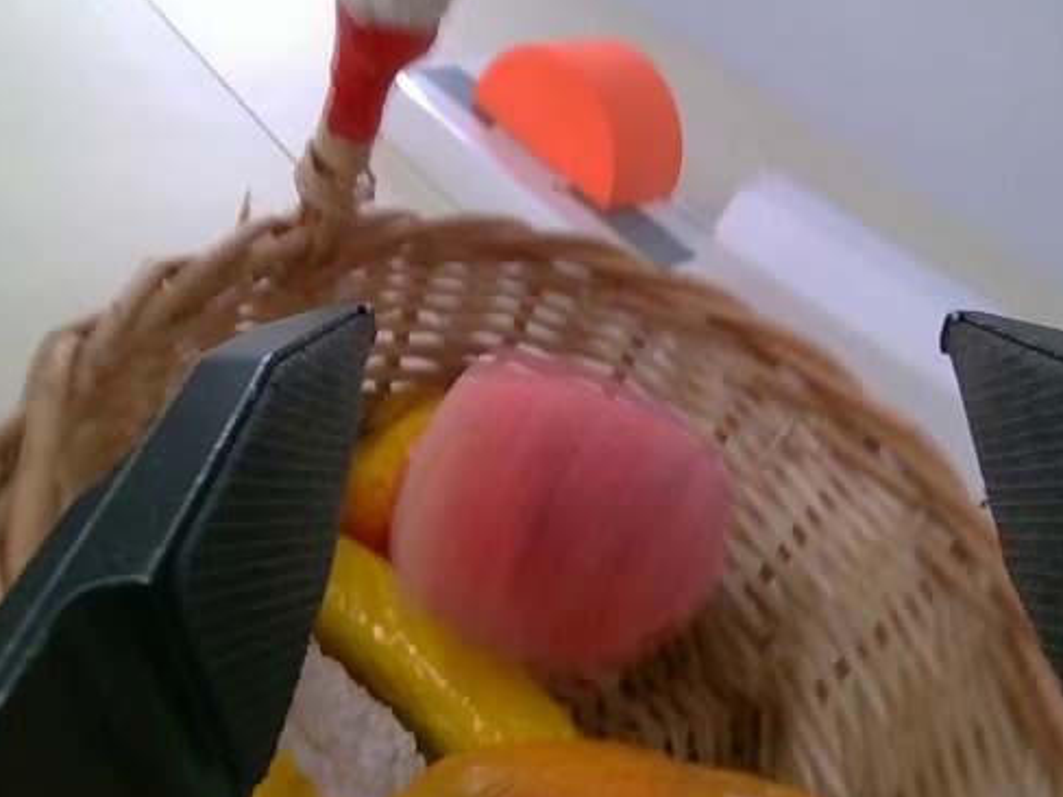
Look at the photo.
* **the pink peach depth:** 173 mm
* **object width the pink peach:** 71 mm
